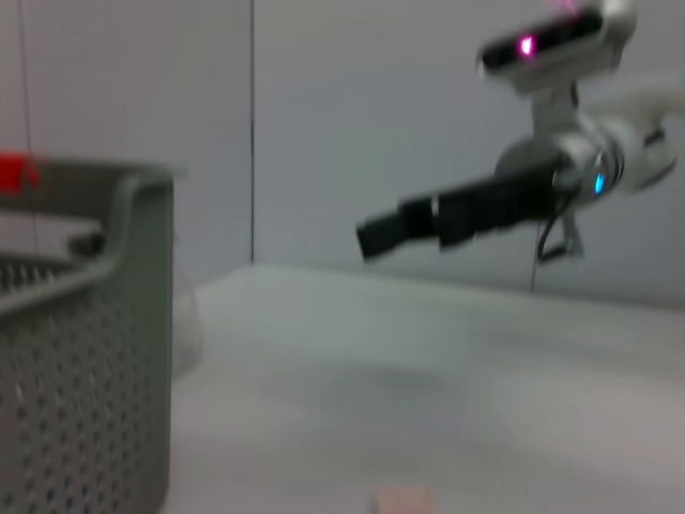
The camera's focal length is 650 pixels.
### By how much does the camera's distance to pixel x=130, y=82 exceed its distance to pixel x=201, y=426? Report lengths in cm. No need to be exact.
Pixel x=130, y=82 is farther by 19 cm.

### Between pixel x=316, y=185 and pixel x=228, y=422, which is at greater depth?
It would be pixel x=316, y=185.

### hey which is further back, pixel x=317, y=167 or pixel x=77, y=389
Farther: pixel x=317, y=167

